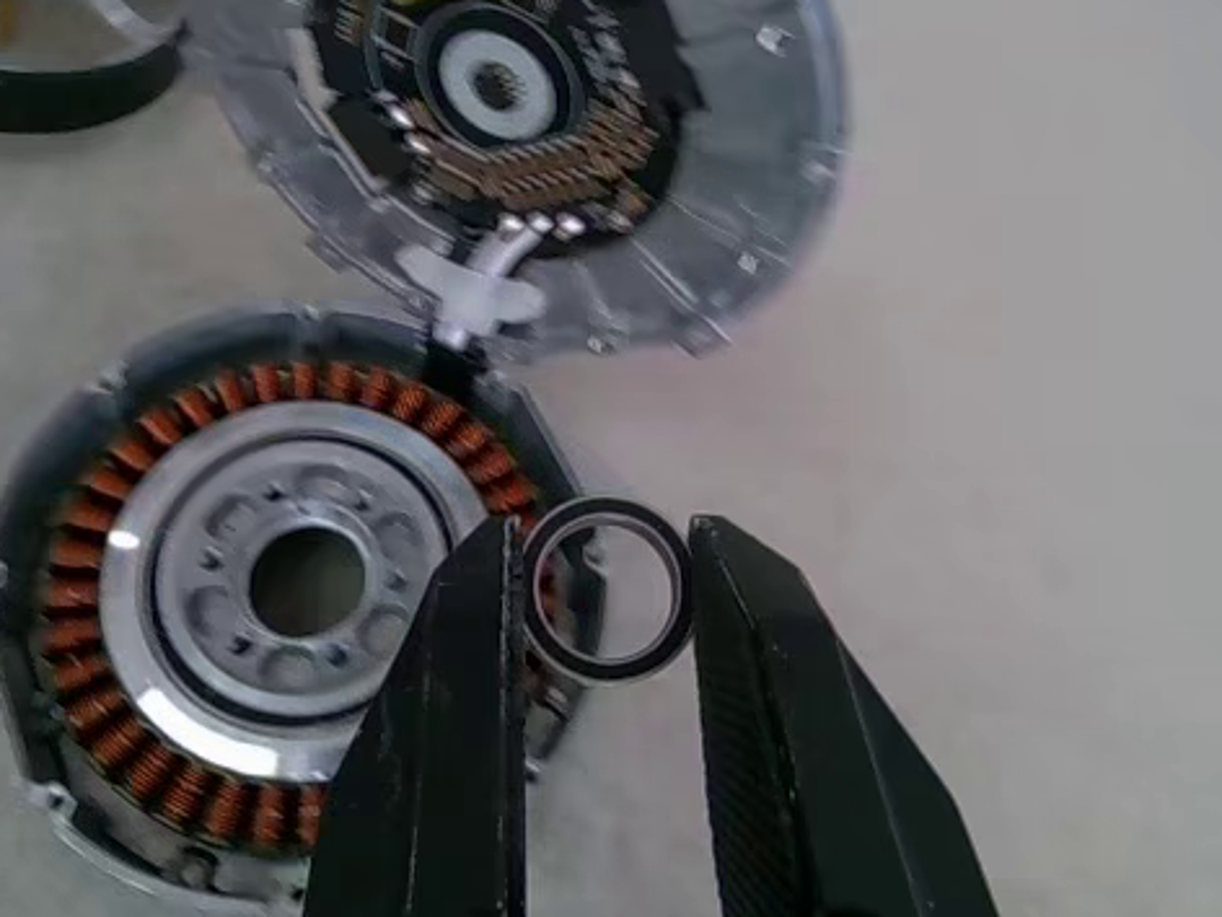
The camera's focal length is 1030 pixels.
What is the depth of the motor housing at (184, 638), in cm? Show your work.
Actual span: about 7.9 cm
Edge pixels: (56, 822), (403, 325)
Span in the image = sqrt((403 - 56)^2 + (822 - 325)^2) = 606 px
Distance = focal length * actual span / span in the image = 1030 * 7.9 / 606 = 13.4 cm
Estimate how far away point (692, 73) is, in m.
0.110
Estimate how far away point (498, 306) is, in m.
0.141
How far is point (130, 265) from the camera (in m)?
0.182
